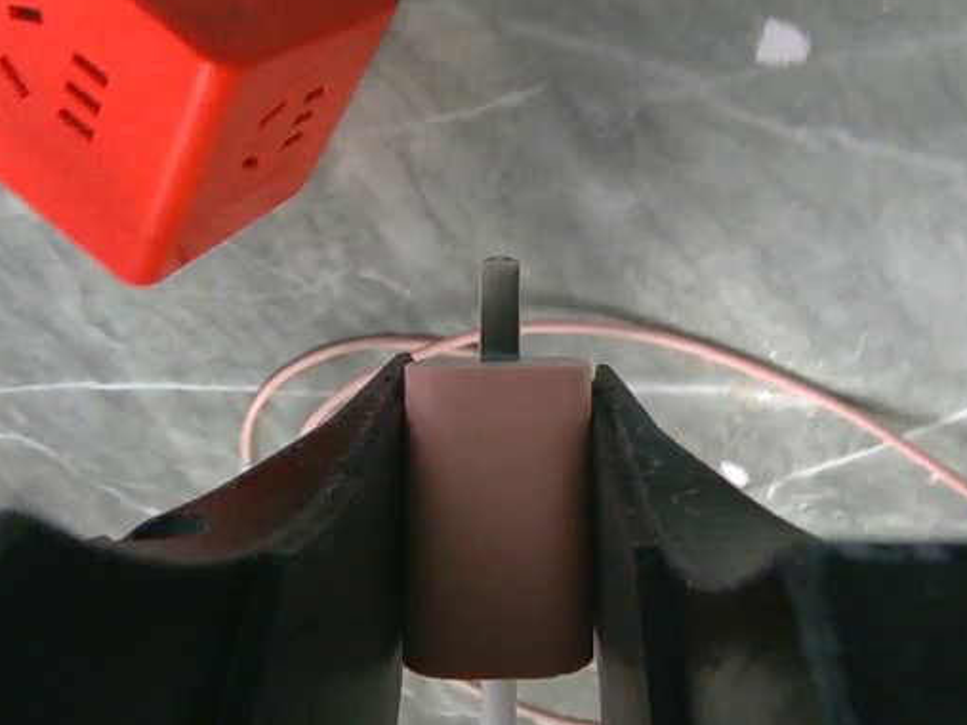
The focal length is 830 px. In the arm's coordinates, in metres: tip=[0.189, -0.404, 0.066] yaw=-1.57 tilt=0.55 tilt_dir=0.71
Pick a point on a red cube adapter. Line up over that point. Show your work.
Red cube adapter: at (157, 25)
Going straight down, the gripper lands at: (603, 260)
Gap right in the image ≈ -0.055 m
Gap up in the image ≈ 0.060 m
Image right, in the arm's axes = (cos(yaw), sin(yaw)) = (cos(-1.57), sin(-1.57)) = (0.001, -1.000)
Image up, in the arm's axes = (-sin(yaw), cos(yaw)) = (1.000, 0.001)
Move = gap right × image right + gap up × image up = -0.055 × (0.001, -1.000) + 0.060 × (1.000, 0.001) = (0.060, 0.055) m
New position = tip + move = (0.189, -0.404) + (0.060, 0.055) = (0.249, -0.349) m
Length of the move = √(0.060² + 0.055²) = 0.081 m
Lined up before moving (within 0.02 m)? 0.081 ≥ 0.02, so no
